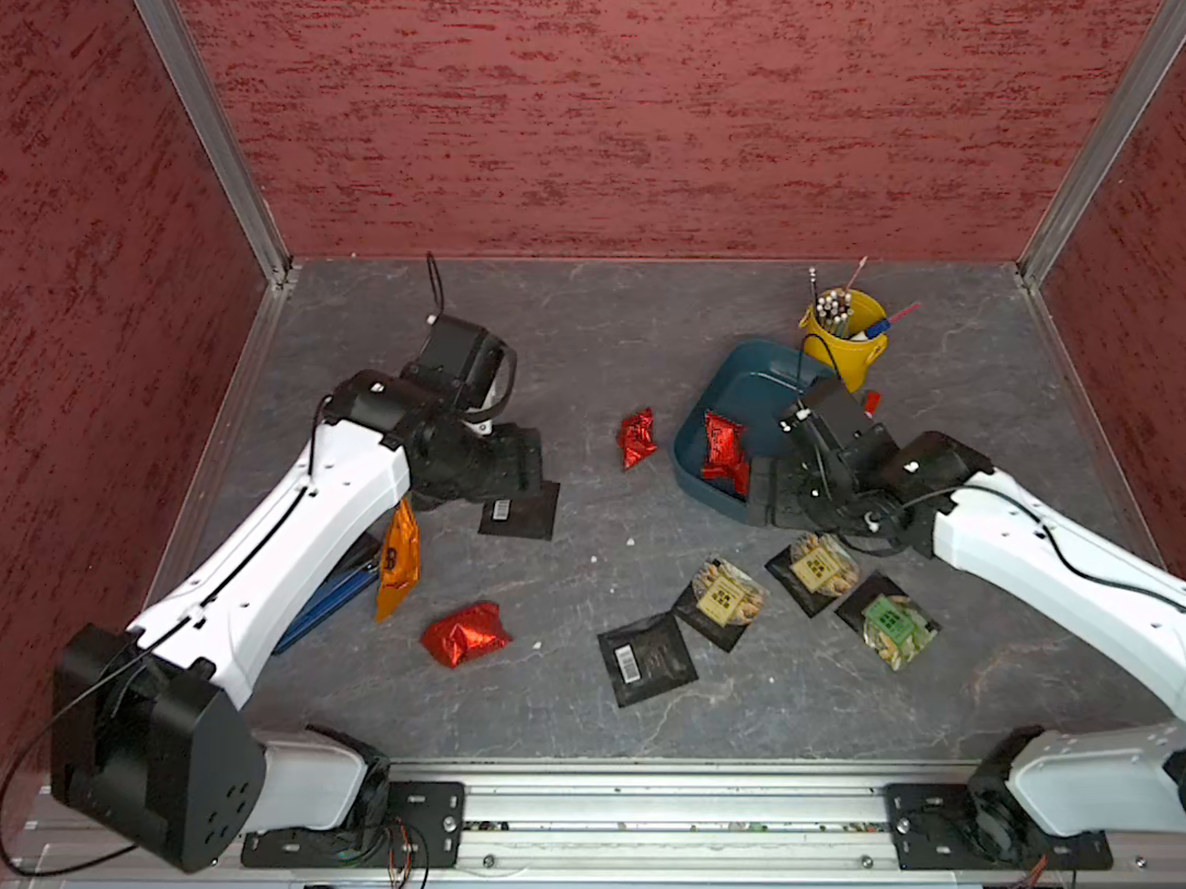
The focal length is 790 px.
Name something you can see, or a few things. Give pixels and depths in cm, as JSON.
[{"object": "black barcode tea bag", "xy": [649, 656], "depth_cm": 85.8}]
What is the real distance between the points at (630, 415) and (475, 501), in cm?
36.8
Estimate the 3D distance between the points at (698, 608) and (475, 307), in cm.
54.8
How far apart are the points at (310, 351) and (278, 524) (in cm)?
69.9
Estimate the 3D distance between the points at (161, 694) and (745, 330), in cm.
88.5
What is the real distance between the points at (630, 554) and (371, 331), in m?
0.51
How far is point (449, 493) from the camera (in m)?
0.68
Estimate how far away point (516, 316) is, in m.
1.17
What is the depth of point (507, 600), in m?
0.90
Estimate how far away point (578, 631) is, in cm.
87.8
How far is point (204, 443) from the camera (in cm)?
108.2
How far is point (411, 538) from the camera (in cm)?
91.3
